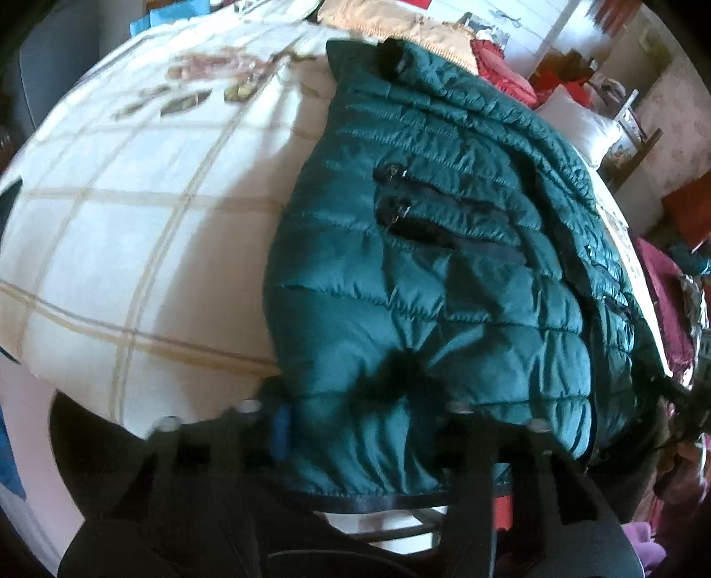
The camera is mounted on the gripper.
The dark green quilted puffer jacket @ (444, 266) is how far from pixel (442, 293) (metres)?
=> 0.018 m
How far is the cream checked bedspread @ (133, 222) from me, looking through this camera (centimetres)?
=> 13.8 cm
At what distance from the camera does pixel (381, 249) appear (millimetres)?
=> 137 mm
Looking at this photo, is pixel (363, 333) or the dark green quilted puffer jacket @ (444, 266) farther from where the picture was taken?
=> the dark green quilted puffer jacket @ (444, 266)
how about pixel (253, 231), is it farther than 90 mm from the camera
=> yes
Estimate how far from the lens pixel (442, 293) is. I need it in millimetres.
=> 132 mm
